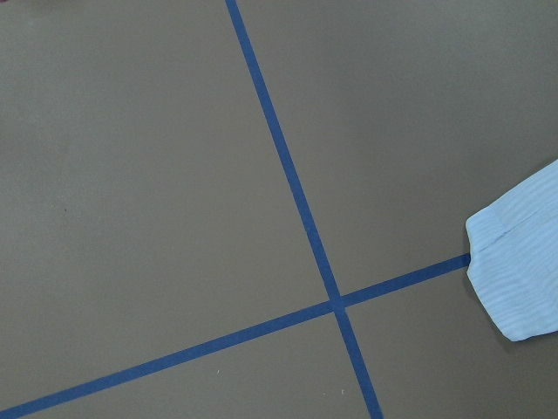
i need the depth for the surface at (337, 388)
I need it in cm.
around 33 cm
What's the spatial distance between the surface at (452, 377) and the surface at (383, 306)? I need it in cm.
around 8 cm
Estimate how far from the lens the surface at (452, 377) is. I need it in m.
around 0.33 m
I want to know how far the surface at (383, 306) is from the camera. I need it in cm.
around 34 cm
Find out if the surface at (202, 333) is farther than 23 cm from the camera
yes
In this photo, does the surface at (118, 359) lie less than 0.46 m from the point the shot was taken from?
yes
